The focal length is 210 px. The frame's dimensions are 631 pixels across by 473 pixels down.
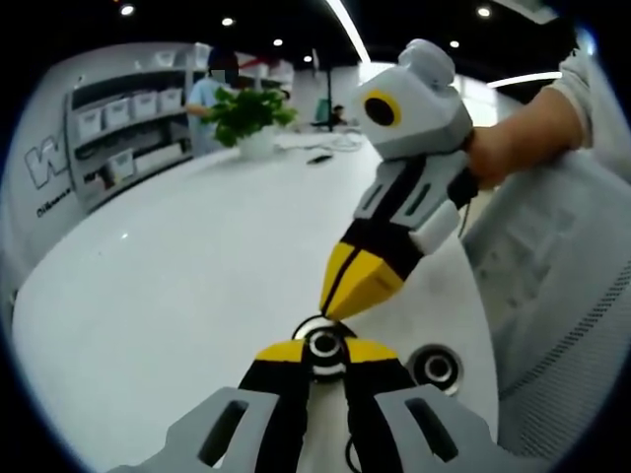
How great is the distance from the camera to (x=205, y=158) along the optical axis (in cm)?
96.6

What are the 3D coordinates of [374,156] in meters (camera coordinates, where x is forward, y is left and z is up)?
(0.701, -0.190, 0.313)

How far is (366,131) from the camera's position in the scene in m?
0.142

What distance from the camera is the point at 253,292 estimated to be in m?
0.183

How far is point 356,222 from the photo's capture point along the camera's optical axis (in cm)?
14.6

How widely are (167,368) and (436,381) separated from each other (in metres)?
0.189

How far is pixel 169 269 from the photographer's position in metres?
0.206

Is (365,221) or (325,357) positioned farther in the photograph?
(365,221)

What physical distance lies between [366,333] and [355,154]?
28.27 inches

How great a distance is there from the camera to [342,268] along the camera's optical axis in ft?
0.419

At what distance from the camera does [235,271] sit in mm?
207

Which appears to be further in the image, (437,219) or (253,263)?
(253,263)

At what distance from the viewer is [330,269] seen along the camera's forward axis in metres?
0.135

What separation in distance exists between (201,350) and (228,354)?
0.079ft

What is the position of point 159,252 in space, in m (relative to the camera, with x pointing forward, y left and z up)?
(0.236, 0.233, -0.015)

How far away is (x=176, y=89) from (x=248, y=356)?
2.486 m

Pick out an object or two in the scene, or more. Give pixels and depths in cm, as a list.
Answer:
- metal wheel (325,345): 12.1 cm

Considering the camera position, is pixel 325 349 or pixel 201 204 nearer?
pixel 325 349
